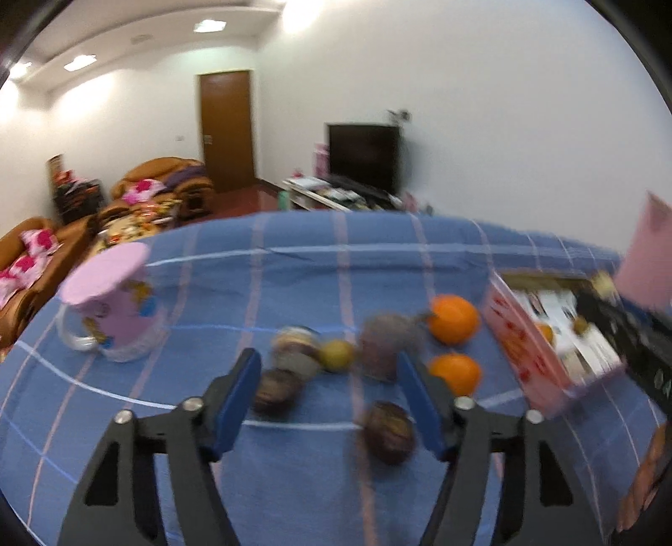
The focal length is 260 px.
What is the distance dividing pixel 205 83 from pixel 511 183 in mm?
4140

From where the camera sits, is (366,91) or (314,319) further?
(366,91)

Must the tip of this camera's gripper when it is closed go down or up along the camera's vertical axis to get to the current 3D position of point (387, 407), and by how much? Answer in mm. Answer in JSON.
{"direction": "down", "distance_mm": 37}

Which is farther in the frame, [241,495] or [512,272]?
[512,272]

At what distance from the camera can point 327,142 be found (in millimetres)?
1807

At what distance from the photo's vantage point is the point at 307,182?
1989 millimetres

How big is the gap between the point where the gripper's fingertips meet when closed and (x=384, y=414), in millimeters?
51

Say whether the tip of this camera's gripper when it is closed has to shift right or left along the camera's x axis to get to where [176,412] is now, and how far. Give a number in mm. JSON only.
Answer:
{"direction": "left", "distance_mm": 49}

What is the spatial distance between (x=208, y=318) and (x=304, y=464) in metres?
0.168

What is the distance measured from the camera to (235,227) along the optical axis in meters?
0.279

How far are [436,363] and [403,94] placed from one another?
169.4 cm

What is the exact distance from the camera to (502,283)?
0.672 feet

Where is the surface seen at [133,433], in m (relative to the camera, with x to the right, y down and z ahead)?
(-0.059, 0.044, 0.051)

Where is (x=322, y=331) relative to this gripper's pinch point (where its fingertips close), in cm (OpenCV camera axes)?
(-0.5, 0.4, 9.3)

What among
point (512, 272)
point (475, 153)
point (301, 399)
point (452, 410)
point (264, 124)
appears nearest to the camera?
point (452, 410)

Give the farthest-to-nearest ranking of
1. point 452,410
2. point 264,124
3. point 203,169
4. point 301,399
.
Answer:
point 264,124, point 203,169, point 301,399, point 452,410

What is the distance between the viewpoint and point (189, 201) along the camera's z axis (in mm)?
2603

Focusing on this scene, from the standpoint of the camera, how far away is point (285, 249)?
267 mm

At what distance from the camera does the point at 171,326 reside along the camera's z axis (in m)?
0.224

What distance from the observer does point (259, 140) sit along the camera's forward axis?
140.89 inches

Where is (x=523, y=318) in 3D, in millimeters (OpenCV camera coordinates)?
(166, 27, 172)

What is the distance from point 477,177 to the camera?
3.497 feet

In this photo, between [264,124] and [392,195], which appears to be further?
[264,124]

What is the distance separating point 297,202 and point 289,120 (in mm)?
1345

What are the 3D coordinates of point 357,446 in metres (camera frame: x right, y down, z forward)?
(0.018, 0.099, 0.138)

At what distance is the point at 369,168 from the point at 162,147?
10.759ft

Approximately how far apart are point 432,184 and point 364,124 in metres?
0.595
